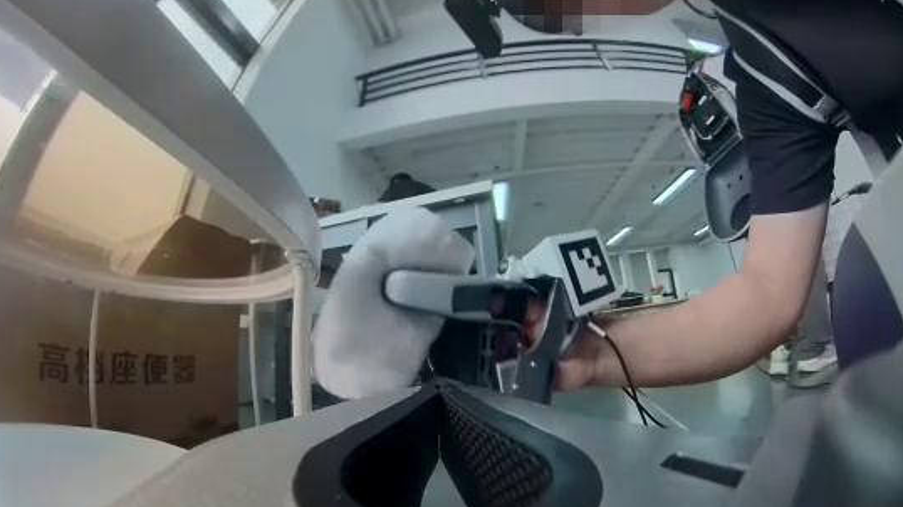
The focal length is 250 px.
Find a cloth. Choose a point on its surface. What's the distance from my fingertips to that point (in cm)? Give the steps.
Where the fingertips would meet: at (450, 377), depth ~ 11.0 cm
Cloth: at (371, 348), depth ~ 17.6 cm
Forward = object depth - fingertip depth = 17.6 - 11.0 = 6.6 cm
Right of the fingertips ~ -5.2 cm
Down from the fingertips ~ 1.1 cm
Distance = sqrt(forward**2 + right**2 + down**2) = sqrt(6.6**2 + (-5.2)**2 + 1.1**2) = 8.5 cm
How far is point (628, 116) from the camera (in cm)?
241.0
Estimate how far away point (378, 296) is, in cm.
18.4
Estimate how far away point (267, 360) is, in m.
1.30
